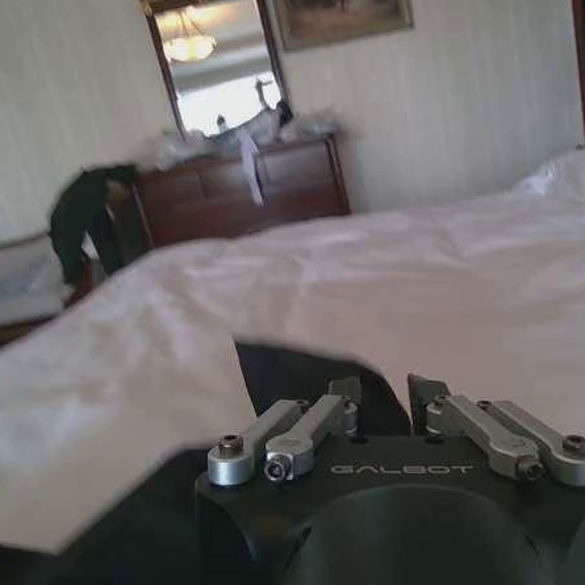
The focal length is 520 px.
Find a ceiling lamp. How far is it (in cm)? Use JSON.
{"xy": [188, 46], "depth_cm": 305.1}
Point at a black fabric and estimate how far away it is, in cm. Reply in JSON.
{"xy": [80, 213], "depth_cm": 251.6}
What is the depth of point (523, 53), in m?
3.169
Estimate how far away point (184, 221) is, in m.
2.887
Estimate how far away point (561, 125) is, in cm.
328.3
